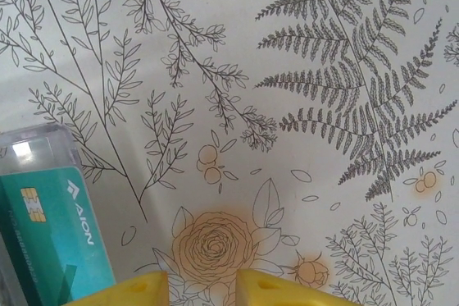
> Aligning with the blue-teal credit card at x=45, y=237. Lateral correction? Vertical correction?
left 1.9 in; up 0.4 in
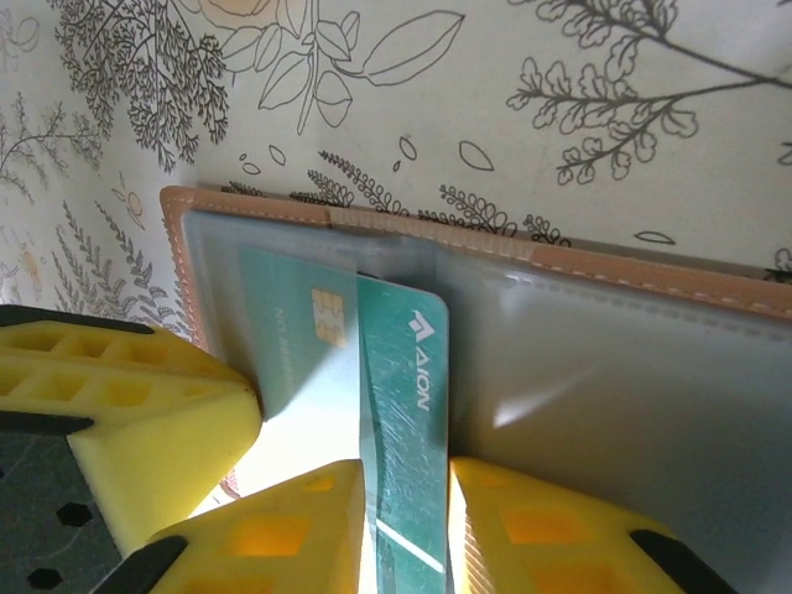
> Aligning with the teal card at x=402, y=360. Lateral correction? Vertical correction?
left 0.0 in; up 1.0 in
